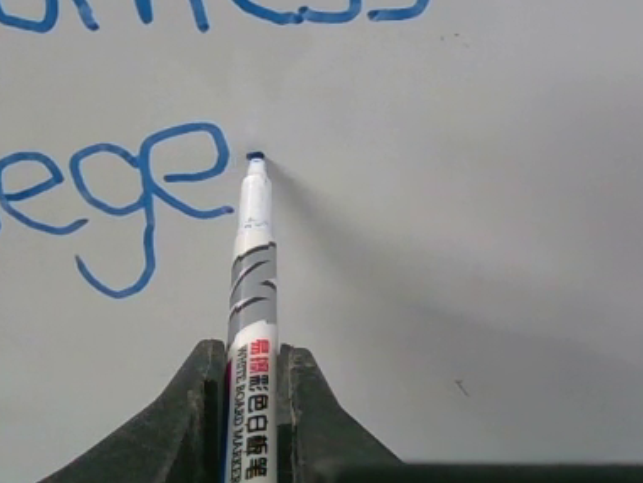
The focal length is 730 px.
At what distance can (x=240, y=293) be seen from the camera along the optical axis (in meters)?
0.148

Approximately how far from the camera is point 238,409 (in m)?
0.121

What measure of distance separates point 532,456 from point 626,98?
0.489ft

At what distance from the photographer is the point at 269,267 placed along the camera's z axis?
15.5 centimetres

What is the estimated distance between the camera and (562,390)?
258 mm

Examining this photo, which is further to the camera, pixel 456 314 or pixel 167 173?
pixel 456 314

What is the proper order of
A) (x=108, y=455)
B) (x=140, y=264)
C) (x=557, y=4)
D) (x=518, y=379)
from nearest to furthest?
(x=108, y=455) → (x=557, y=4) → (x=140, y=264) → (x=518, y=379)

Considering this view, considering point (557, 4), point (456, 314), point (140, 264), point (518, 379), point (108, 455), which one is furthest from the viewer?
point (518, 379)

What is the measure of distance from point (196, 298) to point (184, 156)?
0.157ft

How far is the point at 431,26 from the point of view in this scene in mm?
173

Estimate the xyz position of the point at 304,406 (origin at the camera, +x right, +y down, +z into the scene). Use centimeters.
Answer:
(-0.3, 2.4, 10.8)

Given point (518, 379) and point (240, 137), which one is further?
point (518, 379)

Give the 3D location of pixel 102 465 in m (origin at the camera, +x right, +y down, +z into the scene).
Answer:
(-0.027, 0.027, 0.087)

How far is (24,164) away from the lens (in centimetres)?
18.6

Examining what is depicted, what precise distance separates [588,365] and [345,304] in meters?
0.091

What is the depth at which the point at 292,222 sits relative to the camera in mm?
203

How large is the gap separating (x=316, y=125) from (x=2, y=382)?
5.27 inches

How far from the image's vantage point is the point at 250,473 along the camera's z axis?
4.24 inches

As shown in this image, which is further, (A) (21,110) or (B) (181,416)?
(A) (21,110)

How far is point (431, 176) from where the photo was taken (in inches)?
7.82

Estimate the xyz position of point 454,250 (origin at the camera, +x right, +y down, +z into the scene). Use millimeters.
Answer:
(38, 3, 215)

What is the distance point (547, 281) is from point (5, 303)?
0.163m

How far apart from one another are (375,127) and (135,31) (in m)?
0.063
